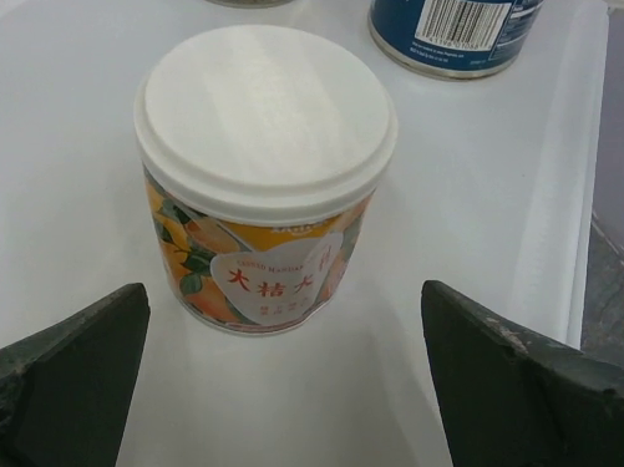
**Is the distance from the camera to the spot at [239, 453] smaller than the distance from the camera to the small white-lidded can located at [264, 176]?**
nope

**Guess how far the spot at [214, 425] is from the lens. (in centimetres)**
13.9

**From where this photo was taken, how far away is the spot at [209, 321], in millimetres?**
157

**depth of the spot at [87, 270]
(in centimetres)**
16.2

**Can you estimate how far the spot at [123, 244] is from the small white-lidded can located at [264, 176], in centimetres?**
8.8

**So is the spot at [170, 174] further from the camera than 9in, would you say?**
nope

